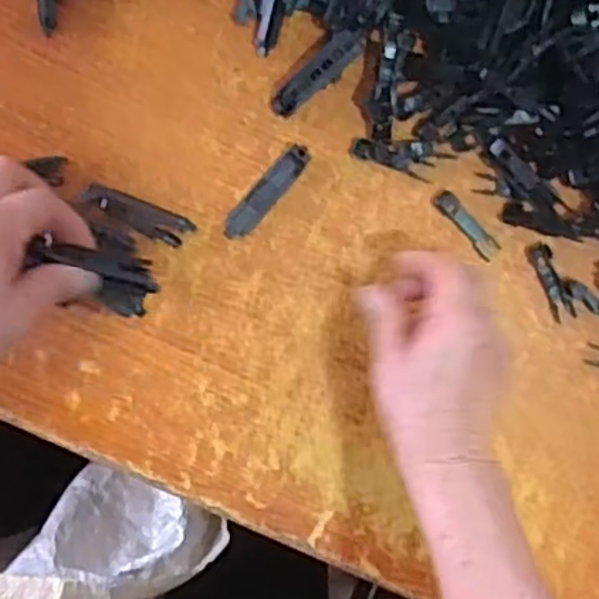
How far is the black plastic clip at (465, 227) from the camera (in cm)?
53.3
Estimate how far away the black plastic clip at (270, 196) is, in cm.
52.3
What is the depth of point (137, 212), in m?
0.512
